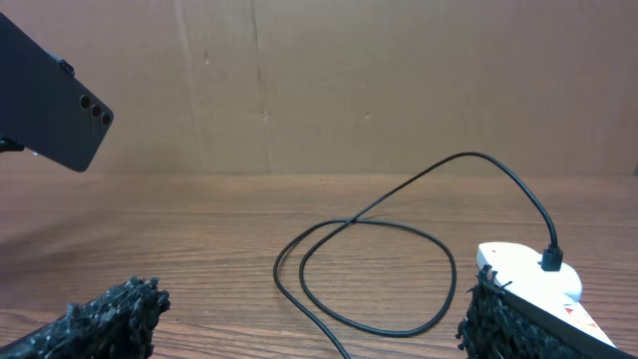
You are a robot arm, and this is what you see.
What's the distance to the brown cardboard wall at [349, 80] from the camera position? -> The depth is 573 mm.
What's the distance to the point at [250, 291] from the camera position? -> The depth is 360 mm.
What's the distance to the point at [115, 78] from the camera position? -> The depth is 632 mm.
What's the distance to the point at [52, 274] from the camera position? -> The depth is 405 mm.
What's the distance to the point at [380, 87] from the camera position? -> The depth is 570 mm.
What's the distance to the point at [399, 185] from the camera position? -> The depth is 581 mm.
